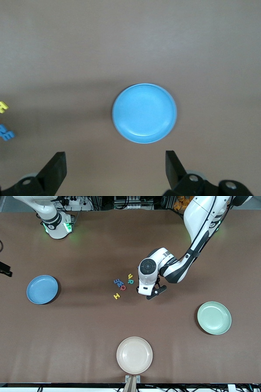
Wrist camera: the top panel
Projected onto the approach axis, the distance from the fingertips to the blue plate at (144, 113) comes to 37.9 centimeters.
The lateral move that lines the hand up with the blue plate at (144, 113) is 6.9 centimeters to the right.
